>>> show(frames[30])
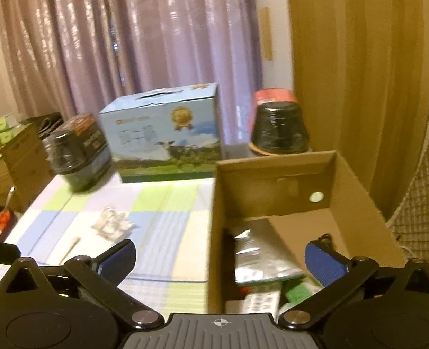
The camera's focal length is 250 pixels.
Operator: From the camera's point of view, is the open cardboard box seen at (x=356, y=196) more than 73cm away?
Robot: no
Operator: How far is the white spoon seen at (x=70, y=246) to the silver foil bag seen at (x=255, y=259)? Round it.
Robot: Straight line: 37cm.
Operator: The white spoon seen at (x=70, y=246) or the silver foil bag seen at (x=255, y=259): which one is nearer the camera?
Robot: the silver foil bag
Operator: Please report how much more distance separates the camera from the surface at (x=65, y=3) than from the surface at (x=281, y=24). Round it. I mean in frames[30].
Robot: Estimated 50cm.
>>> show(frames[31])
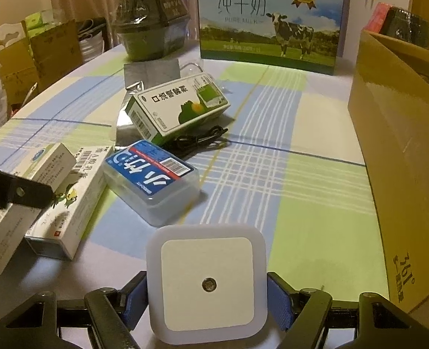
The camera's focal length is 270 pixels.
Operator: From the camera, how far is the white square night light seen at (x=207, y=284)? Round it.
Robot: The depth is 11cm.
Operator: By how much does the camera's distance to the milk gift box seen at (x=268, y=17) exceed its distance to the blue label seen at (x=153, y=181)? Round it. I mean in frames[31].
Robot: Around 24cm deeper.
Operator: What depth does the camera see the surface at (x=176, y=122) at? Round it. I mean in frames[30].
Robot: Close to 54cm.
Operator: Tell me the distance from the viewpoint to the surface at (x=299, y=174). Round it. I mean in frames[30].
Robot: Its depth is about 42cm.
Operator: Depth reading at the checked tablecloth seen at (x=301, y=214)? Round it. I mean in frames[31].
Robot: Estimated at 21cm.
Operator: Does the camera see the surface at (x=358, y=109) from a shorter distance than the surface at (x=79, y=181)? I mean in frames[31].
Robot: no
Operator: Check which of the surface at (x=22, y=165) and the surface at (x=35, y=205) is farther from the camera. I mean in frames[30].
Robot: The surface at (x=22, y=165) is the farther one.
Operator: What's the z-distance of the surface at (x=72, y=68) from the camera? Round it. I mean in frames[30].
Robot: Close to 136cm.
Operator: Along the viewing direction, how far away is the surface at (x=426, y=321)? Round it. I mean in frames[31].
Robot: The depth is 11cm.
